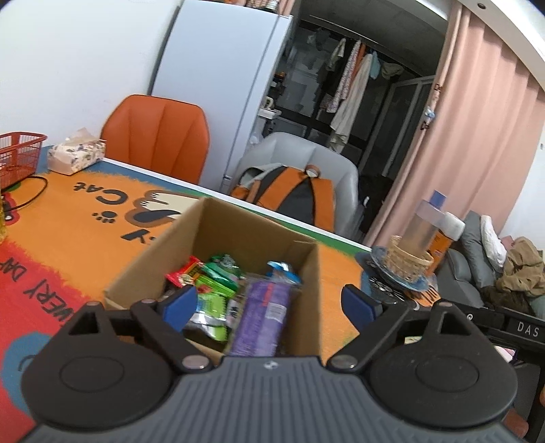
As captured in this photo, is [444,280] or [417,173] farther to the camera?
[444,280]

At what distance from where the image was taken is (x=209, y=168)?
45.38 inches

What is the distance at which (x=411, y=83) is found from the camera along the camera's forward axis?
86.89 inches

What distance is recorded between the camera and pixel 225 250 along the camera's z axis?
0.334 meters

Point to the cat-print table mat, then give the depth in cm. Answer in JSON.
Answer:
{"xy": [85, 232], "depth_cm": 31.0}

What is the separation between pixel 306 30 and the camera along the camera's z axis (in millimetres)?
2418

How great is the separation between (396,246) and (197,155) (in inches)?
33.06

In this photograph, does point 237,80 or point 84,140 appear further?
point 237,80

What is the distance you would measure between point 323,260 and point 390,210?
4.544 ft

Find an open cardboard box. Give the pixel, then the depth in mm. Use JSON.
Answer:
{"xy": [259, 239], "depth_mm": 321}

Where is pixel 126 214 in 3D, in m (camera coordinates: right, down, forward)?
(-0.249, -0.022, 0.390)

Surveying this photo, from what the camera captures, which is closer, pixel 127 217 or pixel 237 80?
pixel 127 217

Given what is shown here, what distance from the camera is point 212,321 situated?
0.704ft

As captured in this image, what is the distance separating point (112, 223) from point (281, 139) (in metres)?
0.767

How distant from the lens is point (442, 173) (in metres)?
1.502

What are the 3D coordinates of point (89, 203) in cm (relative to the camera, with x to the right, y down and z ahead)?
(-32.7, -4.3, 37.3)

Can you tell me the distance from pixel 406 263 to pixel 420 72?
2970 mm

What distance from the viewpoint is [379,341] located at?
0.221 ft

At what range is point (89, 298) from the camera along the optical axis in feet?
0.737
